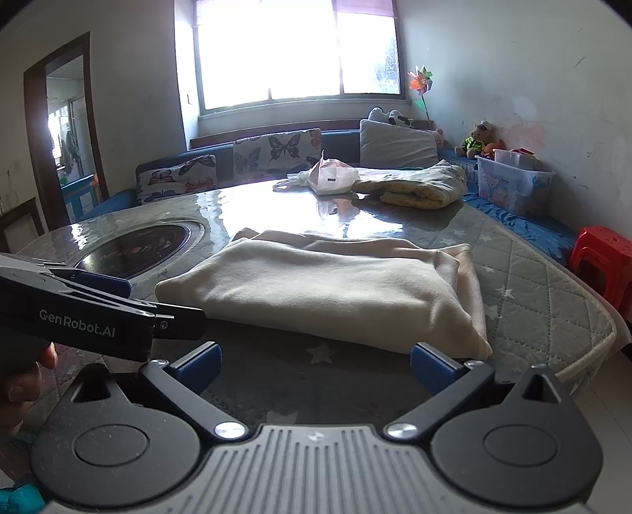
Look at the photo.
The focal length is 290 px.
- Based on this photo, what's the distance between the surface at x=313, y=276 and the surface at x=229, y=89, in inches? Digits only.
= 113.8
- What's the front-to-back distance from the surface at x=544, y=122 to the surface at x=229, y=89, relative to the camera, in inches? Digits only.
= 51.0
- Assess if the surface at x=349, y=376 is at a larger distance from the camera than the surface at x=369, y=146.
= No.
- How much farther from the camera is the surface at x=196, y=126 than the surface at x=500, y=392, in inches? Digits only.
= 86.2
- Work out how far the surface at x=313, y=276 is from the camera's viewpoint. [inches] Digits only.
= 9.9
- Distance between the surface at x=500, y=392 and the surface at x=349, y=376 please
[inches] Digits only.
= 4.7
